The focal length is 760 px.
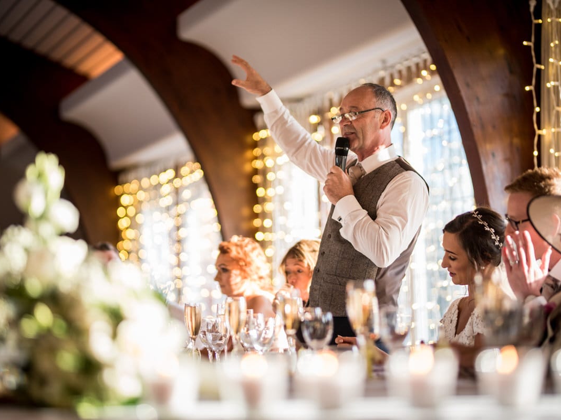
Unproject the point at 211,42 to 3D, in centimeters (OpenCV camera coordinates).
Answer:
(-62, -151, 683)

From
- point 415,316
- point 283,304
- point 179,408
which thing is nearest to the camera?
point 179,408

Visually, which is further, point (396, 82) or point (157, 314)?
point (396, 82)

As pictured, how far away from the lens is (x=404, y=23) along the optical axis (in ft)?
16.7

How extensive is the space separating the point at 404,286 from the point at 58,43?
219 inches

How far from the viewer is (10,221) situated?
38.7ft

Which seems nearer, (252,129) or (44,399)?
(44,399)

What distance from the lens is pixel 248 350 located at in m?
2.10

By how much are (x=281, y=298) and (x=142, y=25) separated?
16.4 feet

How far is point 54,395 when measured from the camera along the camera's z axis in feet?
4.35

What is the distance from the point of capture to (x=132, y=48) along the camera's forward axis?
21.3ft

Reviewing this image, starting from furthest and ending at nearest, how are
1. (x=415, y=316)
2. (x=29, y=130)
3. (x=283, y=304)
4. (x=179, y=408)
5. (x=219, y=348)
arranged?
(x=29, y=130) → (x=415, y=316) → (x=219, y=348) → (x=283, y=304) → (x=179, y=408)

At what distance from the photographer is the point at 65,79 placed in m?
9.58

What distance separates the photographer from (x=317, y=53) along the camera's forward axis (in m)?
6.06

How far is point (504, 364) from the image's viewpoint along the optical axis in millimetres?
1339

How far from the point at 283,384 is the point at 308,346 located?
0.87 m

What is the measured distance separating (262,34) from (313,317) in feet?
15.7

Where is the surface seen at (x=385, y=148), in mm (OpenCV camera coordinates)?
(456, -270, 3297)

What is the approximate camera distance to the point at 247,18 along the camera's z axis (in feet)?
20.2

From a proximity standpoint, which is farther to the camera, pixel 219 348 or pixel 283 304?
pixel 219 348

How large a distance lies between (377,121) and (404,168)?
0.88ft

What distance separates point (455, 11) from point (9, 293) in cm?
334

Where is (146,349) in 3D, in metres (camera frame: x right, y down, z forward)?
(-0.24, 0.25, 1.34)
